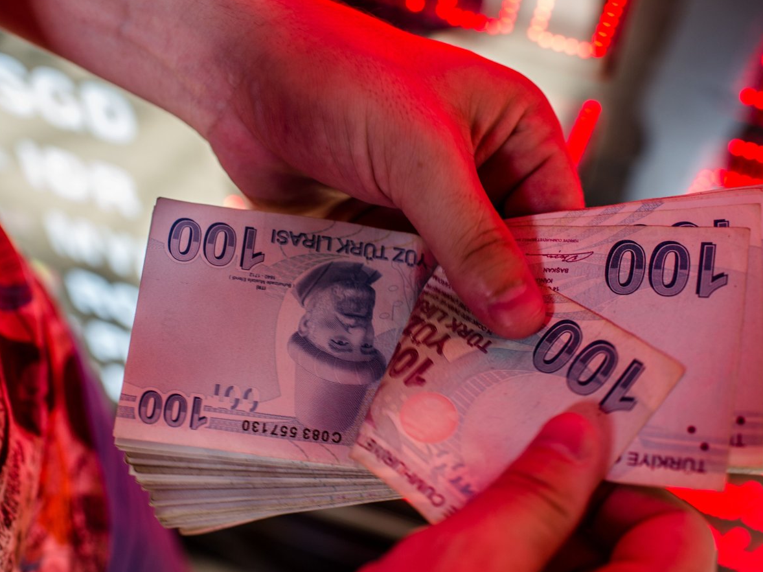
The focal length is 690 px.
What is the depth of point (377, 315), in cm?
21.2
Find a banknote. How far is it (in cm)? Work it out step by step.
Pixel: (499, 394)
Endpoints: (359, 434), (675, 360)
Apparent size = √((675 − 359)² + (434 − 360)²) = 325 px
Real size ≈ 8.7 cm
Depth = focal length × real size / apparent size = 690 × 8.7 / 325 = 18.5 cm
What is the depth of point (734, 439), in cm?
17.2
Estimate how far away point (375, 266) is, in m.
0.213
